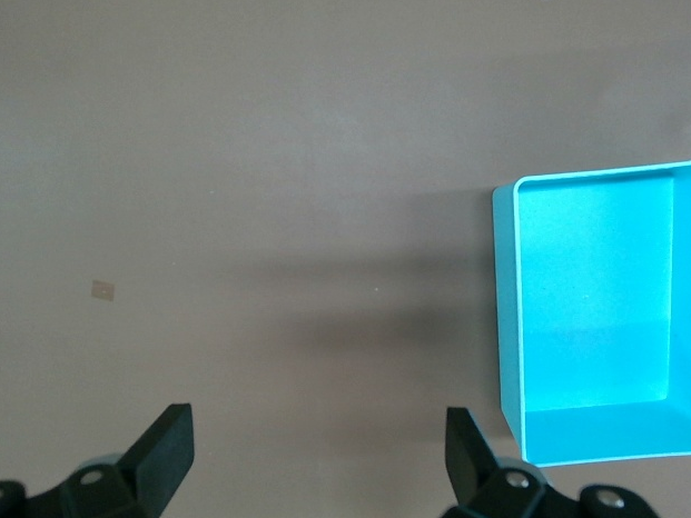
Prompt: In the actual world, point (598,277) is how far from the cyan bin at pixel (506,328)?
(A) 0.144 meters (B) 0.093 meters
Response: A

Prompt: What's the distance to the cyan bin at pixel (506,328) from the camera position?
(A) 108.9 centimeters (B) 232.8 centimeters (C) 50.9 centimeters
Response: C

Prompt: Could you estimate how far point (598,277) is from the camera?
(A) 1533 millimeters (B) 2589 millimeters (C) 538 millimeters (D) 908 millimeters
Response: C

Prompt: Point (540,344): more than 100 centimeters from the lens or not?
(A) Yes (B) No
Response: B

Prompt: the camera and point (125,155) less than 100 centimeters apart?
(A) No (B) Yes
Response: B

